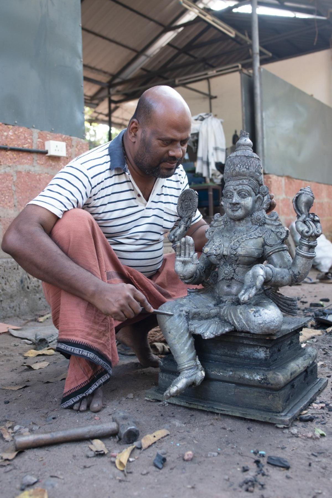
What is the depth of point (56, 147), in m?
4.371
